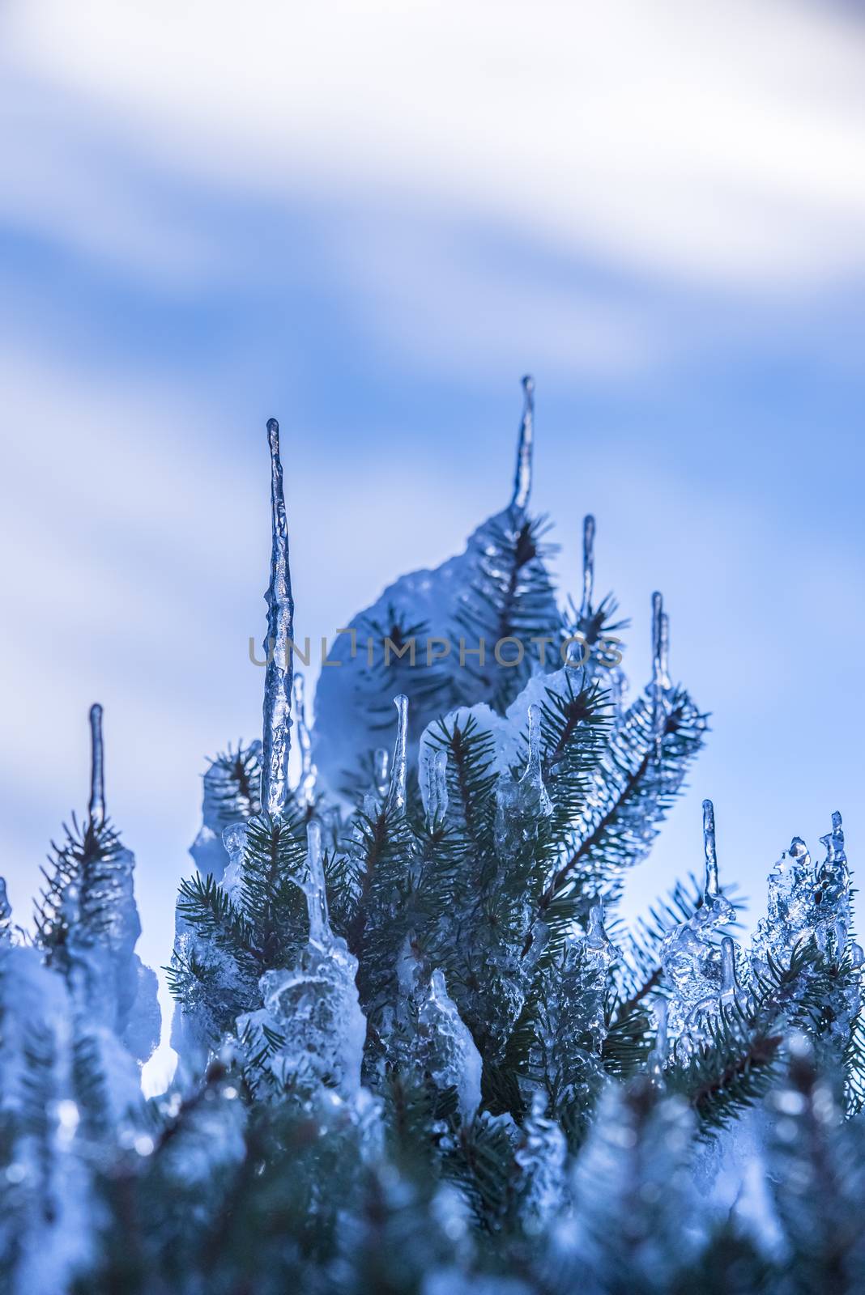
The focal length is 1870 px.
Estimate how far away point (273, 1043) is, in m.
0.498
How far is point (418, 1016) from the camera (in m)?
0.508
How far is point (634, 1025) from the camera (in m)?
0.545
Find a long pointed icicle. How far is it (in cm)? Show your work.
Position in the image: (277, 651)
Edges: (277, 422), (277, 815)
Size in pixels = 815 − 422 = 393 px
Real size ≈ 11.8 cm
Distance from the camera = focal length × real size ÷ size in pixels = 1870 × 11.8 ÷ 393 = 56.1 cm
